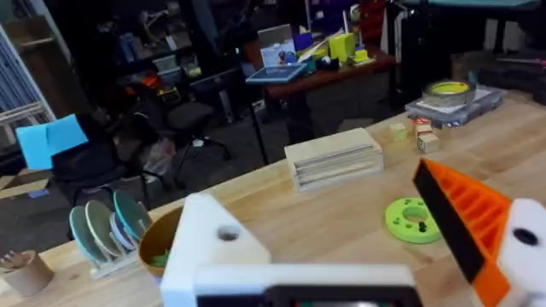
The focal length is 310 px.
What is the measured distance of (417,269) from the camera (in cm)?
43.0

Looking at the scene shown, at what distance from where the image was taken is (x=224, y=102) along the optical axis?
3.36 meters

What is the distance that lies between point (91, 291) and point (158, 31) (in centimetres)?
355.5

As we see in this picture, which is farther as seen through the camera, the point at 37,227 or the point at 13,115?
the point at 13,115

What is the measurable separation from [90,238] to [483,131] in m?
0.81

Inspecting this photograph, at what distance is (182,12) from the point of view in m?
3.51

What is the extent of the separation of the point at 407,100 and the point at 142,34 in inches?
114.16

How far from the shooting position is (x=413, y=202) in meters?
0.51

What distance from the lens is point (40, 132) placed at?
1.62 meters

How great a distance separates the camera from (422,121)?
709 mm

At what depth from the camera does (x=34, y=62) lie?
9.391 feet

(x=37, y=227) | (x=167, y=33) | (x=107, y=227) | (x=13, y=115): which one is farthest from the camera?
(x=167, y=33)

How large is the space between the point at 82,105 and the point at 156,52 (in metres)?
0.99

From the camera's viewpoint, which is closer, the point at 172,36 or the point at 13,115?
the point at 13,115

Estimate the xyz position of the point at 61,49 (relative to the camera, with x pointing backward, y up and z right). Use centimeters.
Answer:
(-315.7, 109.5, -212.4)

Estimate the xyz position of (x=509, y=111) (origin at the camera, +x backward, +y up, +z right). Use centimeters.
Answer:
(-71.9, 10.5, 55.4)

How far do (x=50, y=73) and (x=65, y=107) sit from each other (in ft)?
1.11

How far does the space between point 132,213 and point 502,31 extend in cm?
328.1

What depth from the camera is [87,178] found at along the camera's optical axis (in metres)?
1.93

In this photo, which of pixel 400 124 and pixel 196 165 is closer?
pixel 400 124

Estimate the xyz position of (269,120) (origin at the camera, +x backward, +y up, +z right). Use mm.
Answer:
(-3232, 374, -15)

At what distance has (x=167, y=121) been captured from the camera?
96.59 inches

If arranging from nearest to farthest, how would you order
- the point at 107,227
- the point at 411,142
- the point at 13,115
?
the point at 107,227, the point at 411,142, the point at 13,115
